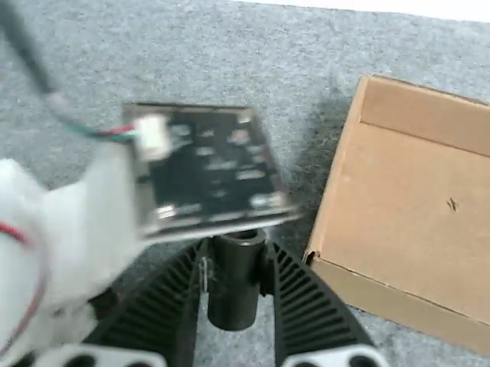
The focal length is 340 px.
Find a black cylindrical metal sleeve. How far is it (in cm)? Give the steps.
Location: (237, 252)
Edges: (214, 279), (259, 280)
Size in the image = √((259 − 214)² + (280 − 279)²) = 45 px
Physical size ≈ 1.6 cm
Depth = focal length × physical size / size in the image = 340 × 1.6 / 45 = 12.1 cm
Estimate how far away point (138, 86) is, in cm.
29.5
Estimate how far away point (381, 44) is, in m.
0.354
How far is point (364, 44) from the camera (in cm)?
35.2
